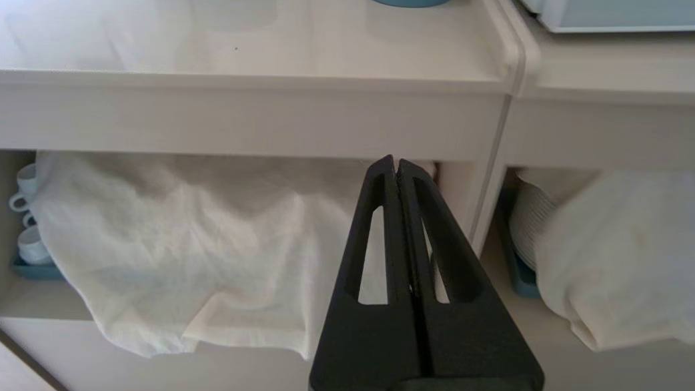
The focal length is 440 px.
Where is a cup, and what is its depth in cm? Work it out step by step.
Pixel: (33, 251)
Edges: (23, 230), (39, 264)
Apparent size = √((39 − 23)² + (264 − 230)²) = 38 px
Actual size ≈ 6.7 cm
Depth = focal length × actual size ÷ apparent size = 440 × 6.7 ÷ 38 = 77.6 cm
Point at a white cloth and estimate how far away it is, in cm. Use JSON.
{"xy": [196, 240], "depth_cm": 72.5}
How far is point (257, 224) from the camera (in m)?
0.697
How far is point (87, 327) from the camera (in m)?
0.781
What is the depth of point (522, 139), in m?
0.454
